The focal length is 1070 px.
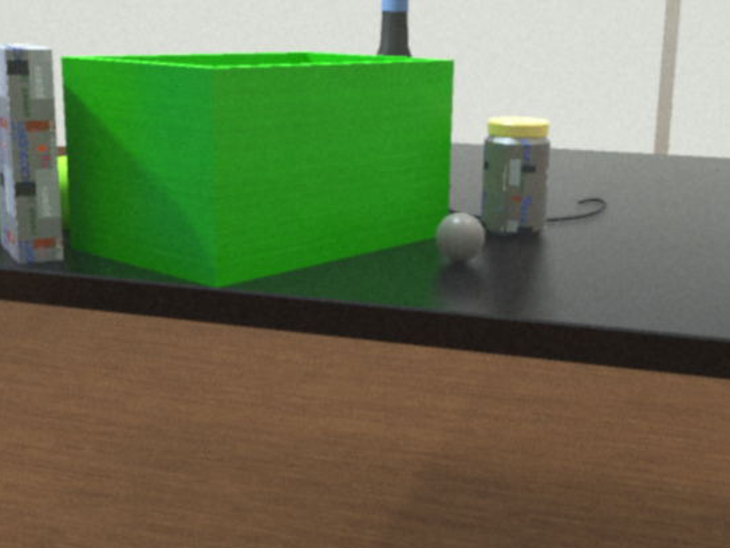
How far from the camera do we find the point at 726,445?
6.835 ft

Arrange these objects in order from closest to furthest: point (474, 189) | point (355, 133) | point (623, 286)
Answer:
point (623, 286), point (355, 133), point (474, 189)

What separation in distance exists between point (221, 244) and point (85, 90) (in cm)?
19.9

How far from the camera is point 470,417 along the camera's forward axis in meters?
2.210

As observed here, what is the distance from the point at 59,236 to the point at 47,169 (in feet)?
0.191

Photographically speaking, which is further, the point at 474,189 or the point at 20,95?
the point at 474,189

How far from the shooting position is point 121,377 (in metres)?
2.418

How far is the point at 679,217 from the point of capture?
1.167m

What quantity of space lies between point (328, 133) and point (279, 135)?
0.058m

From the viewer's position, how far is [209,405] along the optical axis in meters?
2.255

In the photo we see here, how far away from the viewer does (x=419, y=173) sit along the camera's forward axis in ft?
3.309

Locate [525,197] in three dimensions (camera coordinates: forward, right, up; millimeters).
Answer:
(1037, 157, 74)

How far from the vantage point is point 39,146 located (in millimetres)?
891

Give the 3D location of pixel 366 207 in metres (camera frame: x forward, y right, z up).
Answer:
(0.959, 0.001, 0.060)

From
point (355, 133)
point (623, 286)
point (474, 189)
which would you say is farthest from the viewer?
point (474, 189)

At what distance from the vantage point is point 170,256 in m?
0.873

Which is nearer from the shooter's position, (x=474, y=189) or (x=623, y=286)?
(x=623, y=286)

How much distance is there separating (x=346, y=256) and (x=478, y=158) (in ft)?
2.317

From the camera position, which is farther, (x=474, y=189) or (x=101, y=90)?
(x=474, y=189)

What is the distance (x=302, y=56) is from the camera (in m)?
1.128

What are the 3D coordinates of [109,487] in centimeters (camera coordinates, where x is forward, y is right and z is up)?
(186.5, -44.6, -37.2)

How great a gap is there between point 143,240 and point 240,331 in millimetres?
1893

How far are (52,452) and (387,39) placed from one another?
119.5 centimetres
